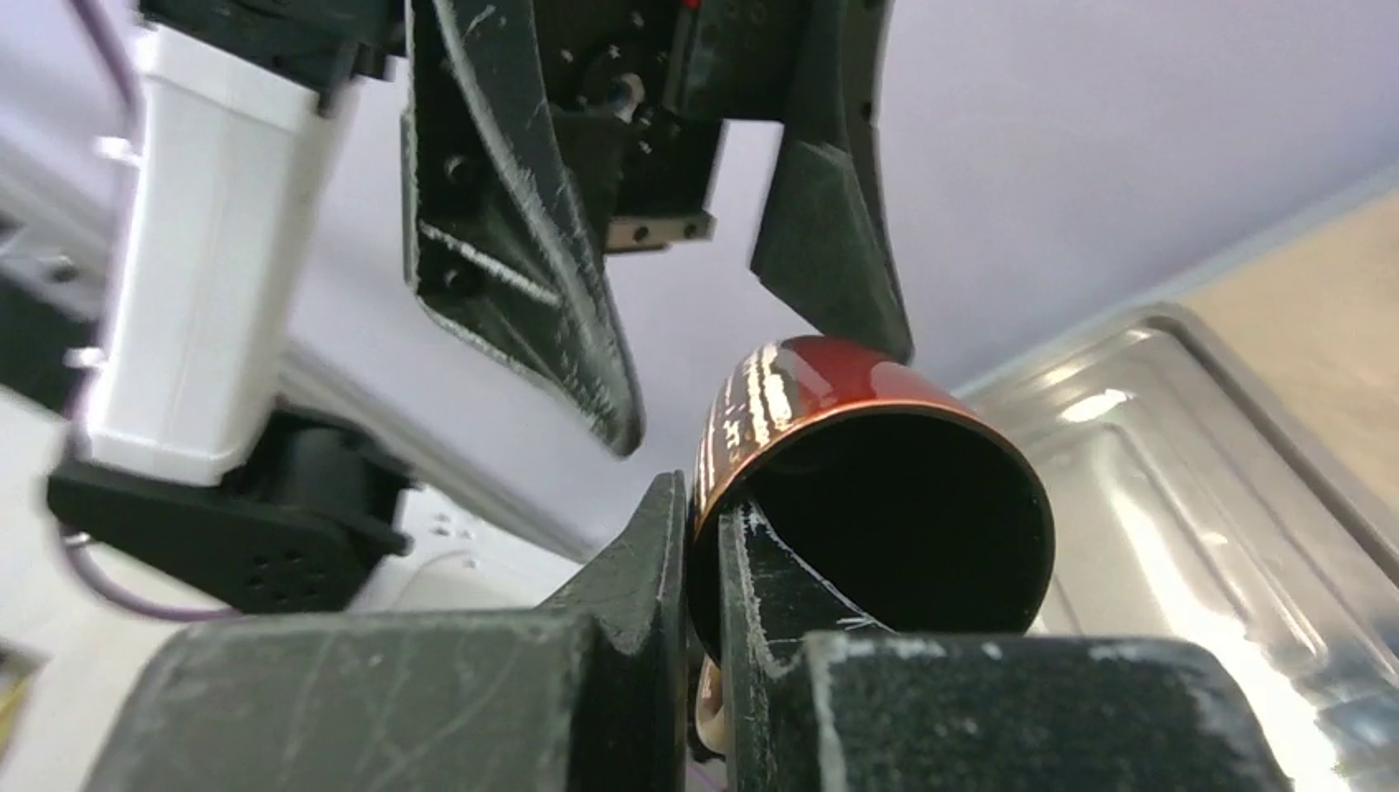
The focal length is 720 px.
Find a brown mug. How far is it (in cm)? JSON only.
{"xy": [896, 490], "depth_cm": 17.1}
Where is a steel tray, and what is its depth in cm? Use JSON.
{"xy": [1221, 553], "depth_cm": 42.5}
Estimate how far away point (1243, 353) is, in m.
0.489
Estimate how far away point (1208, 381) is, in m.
0.493
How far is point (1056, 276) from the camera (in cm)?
61.3
